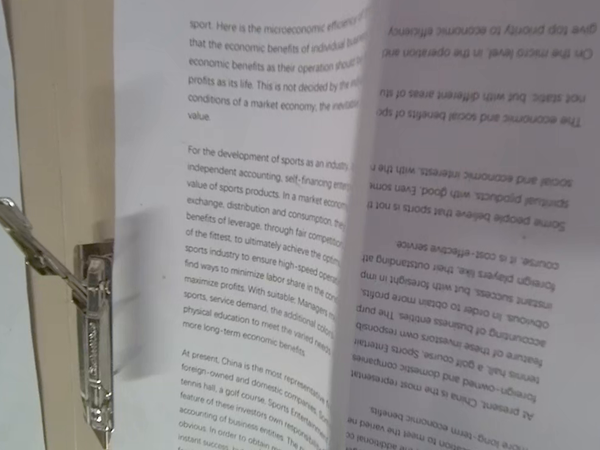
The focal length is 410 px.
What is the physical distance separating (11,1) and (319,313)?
0.197m

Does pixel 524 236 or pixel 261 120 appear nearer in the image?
pixel 524 236

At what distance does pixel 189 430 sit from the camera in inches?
7.47

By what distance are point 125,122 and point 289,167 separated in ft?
0.261

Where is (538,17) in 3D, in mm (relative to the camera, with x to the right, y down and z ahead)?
(77, -63, 130)

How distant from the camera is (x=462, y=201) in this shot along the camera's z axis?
0.466 ft

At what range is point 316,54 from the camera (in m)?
0.157

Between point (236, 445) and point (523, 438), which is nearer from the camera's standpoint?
point (523, 438)

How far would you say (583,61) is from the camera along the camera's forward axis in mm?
125

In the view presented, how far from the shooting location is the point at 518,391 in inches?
5.43

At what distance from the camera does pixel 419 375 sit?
152 mm

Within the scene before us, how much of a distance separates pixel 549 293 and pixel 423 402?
60 millimetres

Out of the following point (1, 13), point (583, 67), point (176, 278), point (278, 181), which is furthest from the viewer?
point (1, 13)

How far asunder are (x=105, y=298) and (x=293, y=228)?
0.093 meters

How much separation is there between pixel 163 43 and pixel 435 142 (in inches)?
4.65

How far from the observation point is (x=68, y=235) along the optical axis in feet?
0.680

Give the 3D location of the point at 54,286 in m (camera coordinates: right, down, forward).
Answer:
(-0.121, 0.029, 0.215)

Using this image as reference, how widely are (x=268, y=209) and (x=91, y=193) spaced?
9.0cm

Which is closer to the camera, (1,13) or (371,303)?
(371,303)

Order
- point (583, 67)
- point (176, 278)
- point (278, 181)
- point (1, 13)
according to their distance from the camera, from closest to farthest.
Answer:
point (583, 67) < point (278, 181) < point (176, 278) < point (1, 13)

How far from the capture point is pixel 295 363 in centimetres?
16.9

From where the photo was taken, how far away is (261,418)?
0.579 ft

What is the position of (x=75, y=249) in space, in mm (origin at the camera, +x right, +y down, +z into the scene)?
(-99, 11, 193)
